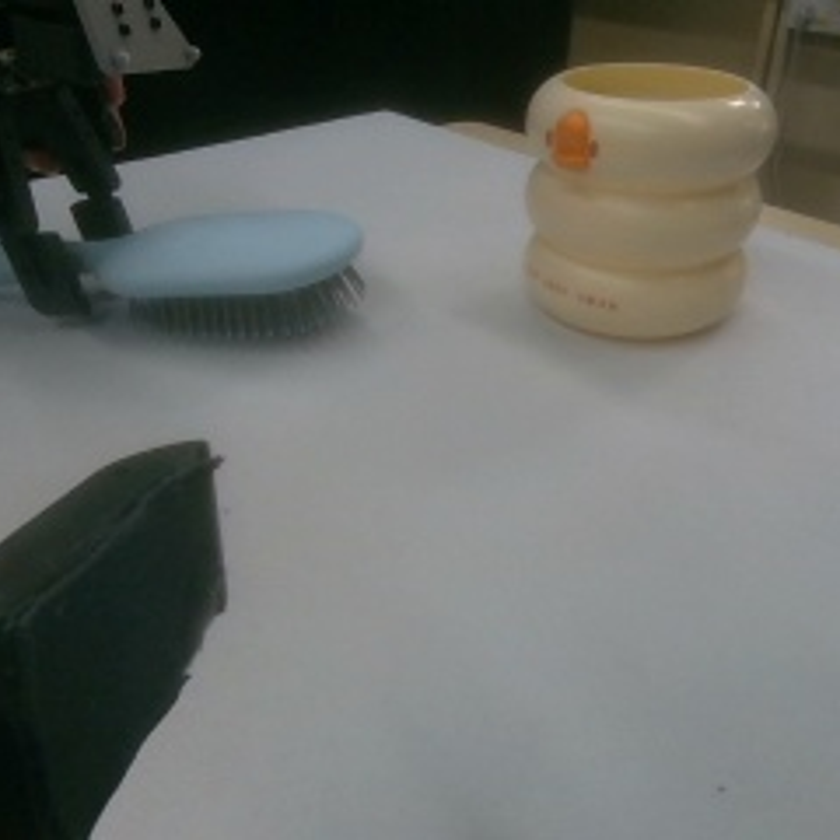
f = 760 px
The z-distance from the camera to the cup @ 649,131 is 11.0 in.
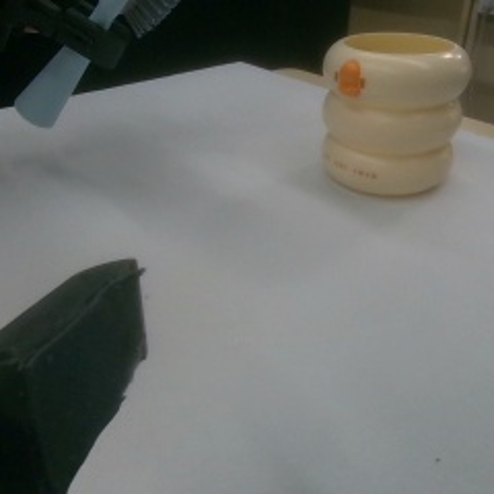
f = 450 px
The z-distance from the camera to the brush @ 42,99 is 13.1 in.
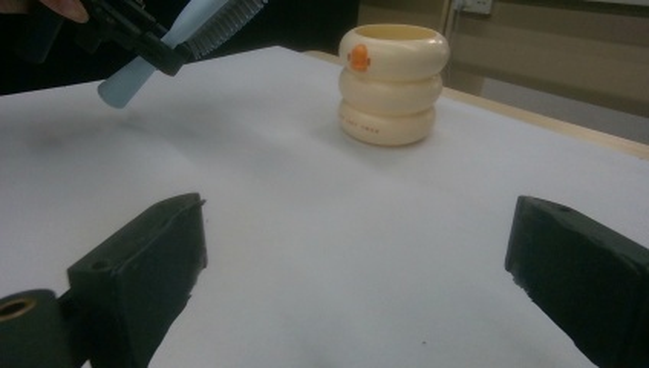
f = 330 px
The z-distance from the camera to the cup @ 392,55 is 11.0 in.
